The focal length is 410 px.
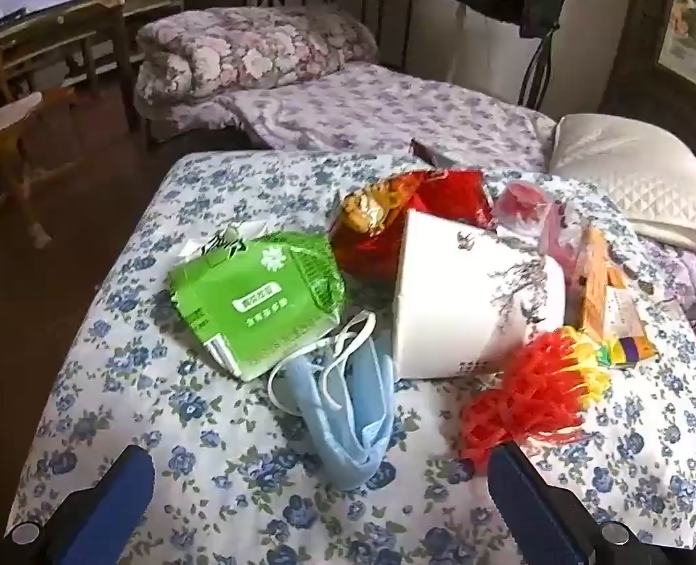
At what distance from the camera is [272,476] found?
173 millimetres

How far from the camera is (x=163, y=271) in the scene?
270 millimetres

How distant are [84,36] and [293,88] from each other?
106.0cm

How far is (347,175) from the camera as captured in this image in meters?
0.38

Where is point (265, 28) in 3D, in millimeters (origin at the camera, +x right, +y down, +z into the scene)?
(-257, -864, 1162)

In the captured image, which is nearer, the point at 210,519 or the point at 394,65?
the point at 210,519

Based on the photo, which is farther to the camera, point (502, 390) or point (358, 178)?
point (358, 178)

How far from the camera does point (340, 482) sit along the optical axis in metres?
0.16

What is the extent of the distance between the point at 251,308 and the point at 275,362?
30 millimetres

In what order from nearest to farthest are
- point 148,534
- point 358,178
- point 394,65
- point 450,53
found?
1. point 148,534
2. point 358,178
3. point 450,53
4. point 394,65

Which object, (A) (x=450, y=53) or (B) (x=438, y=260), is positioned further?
(A) (x=450, y=53)

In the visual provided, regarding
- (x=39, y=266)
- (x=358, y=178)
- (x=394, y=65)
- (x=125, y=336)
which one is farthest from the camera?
(x=394, y=65)

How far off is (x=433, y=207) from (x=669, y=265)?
1.617ft

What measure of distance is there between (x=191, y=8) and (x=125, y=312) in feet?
11.22

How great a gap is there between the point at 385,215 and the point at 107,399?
0.19m

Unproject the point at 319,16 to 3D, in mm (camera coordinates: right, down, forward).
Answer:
(-90, -1018, 1311)

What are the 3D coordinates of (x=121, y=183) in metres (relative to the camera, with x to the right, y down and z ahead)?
(-0.843, -0.400, 1.344)

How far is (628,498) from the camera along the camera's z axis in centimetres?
16.5

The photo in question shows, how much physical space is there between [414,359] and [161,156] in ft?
5.29

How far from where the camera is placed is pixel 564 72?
115.7 centimetres

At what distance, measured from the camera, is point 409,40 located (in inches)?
63.09

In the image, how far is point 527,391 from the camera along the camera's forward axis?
162 mm

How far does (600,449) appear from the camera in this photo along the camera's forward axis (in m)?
0.19
